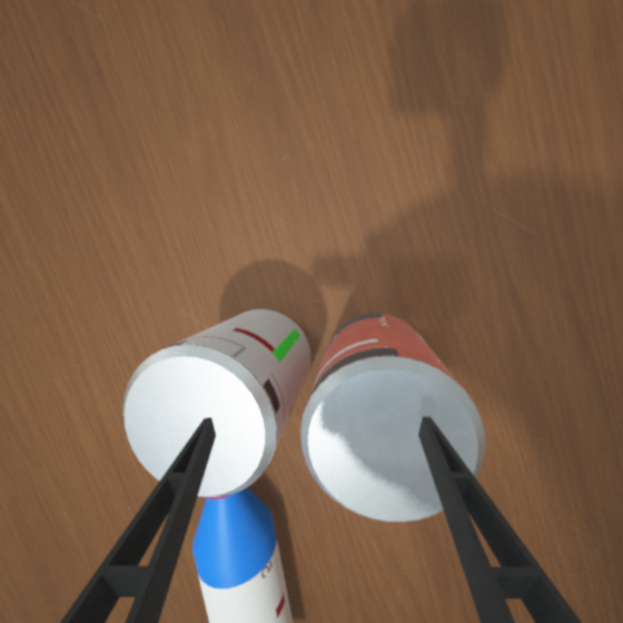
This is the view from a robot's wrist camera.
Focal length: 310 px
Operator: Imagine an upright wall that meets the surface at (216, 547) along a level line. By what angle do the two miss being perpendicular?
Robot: 27°.
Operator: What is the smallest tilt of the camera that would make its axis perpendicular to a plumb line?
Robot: 77°.
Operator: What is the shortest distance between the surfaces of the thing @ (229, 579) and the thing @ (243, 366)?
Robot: 4cm.
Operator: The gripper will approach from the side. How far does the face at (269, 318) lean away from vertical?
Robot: 0°.
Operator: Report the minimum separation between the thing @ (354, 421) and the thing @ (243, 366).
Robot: 1cm.
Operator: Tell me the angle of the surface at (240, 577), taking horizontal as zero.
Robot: 28°.
